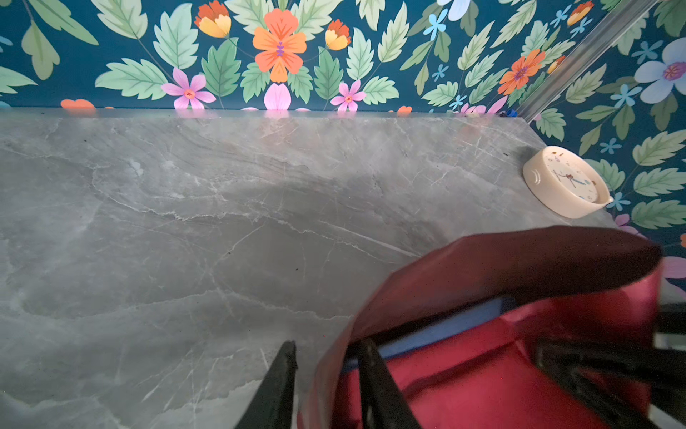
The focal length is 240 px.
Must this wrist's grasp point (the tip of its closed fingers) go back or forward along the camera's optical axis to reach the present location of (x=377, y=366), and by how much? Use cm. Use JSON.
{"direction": "back", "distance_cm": 1.8}

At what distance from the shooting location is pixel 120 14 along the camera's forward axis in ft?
0.838

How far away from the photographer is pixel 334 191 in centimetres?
31.7

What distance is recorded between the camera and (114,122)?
11.44 inches

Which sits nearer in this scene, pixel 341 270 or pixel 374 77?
pixel 341 270

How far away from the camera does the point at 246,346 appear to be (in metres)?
0.210

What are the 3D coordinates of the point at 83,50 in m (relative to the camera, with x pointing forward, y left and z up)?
(0.268, 0.276, 0.174)

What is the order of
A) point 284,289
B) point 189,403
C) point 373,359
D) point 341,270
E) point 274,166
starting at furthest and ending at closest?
1. point 274,166
2. point 341,270
3. point 284,289
4. point 189,403
5. point 373,359

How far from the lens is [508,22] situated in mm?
397

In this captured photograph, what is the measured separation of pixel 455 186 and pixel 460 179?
2.2 centimetres

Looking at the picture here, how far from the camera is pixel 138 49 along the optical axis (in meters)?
0.282

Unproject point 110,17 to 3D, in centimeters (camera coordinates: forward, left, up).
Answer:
(25.5, 23.3, 19.8)

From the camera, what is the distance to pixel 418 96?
463 millimetres

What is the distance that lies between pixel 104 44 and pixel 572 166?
2.320 ft

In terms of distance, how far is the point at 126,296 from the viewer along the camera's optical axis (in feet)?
0.680

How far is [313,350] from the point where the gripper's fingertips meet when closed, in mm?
142

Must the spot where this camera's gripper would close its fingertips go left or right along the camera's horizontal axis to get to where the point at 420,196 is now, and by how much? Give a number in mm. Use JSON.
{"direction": "right", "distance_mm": 134}

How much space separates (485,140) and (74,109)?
651 millimetres

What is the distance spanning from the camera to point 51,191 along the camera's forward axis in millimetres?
234

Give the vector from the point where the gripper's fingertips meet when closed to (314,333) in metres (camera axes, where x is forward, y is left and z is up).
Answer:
(0.134, 0.013, -0.053)

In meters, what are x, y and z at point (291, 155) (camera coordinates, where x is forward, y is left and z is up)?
(0.330, 0.052, 0.078)

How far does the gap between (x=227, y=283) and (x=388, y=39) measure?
0.383 m

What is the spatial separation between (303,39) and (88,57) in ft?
0.826

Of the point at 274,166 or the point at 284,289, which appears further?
the point at 274,166

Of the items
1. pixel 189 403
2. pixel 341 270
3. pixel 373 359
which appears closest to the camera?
pixel 373 359

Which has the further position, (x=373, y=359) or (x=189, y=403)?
(x=189, y=403)
